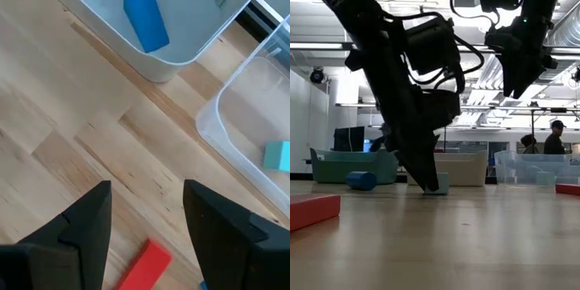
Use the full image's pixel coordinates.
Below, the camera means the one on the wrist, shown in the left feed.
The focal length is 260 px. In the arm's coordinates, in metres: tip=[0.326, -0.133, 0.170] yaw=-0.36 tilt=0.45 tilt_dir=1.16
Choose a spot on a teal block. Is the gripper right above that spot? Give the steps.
Teal block: at (287, 157)
Going straight down, the gripper lands at: (131, 177)
Gap right in the picture ≈ 0.159 m
Gap up in the picture ≈ 0.021 m
Picture right, in the arm's axes = (cos(yaw), sin(yaw)) = (cos(-0.36), sin(-0.36)) = (0.936, -0.352)
Picture up, in the arm's axes = (-sin(yaw), cos(yaw)) = (0.352, 0.936)
Move = gap right × picture right + gap up × picture up = 0.159 × (0.936, -0.352) + 0.021 × (0.352, 0.936) = (0.156, -0.036) m
New position = tip + move = (0.326, -0.133) + (0.156, -0.036) = (0.482, -0.169) m
Distance to move = √(0.156² + (-0.036)²) = 0.160 m
Lined up (within 0.02 m)? 0.160 ≥ 0.02, so no
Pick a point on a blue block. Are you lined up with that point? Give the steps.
Blue block: at (145, 23)
Going straight down, the gripper lands at: (131, 177)
Gap right in the picture ≈ 0.014 m
Gap up in the picture ≈ 0.170 m
Picture right, in the arm's axes = (cos(yaw), sin(yaw)) = (cos(-0.36), sin(-0.36)) = (0.936, -0.352)
Picture up, in the arm's axes = (-sin(yaw), cos(yaw)) = (0.352, 0.936)
Move = gap right × picture right + gap up × picture up = 0.014 × (0.936, -0.352) + 0.170 × (0.352, 0.936) = (0.073, 0.154) m
New position = tip + move = (0.326, -0.133) + (0.073, 0.154) = (0.399, 0.021) m
Distance to move = √(0.073² + 0.154²) = 0.170 m
Lined up (within 0.02 m)? 0.170 ≥ 0.02, so no
